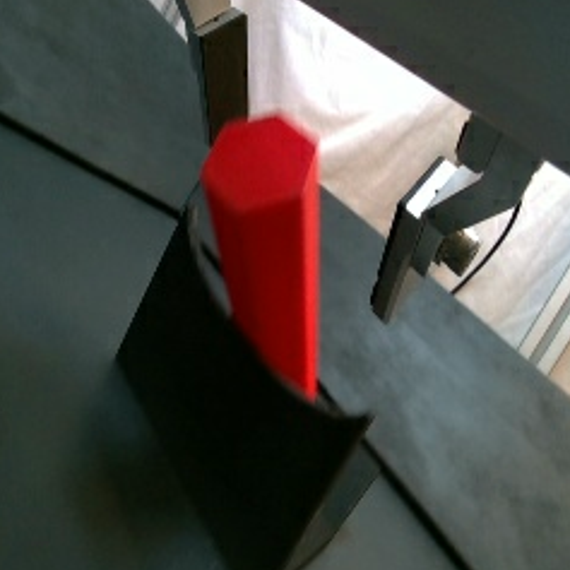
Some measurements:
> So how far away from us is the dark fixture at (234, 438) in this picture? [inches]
Approximately 6.3 inches.
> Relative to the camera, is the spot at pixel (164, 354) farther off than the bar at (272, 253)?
Yes.
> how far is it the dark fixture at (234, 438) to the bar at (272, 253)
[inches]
Approximately 2.7 inches.
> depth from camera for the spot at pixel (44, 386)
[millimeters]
Approximately 153 millimeters.
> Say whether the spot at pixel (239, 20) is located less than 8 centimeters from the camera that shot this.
No.
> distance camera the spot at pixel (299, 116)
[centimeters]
Approximately 69.8 centimeters.
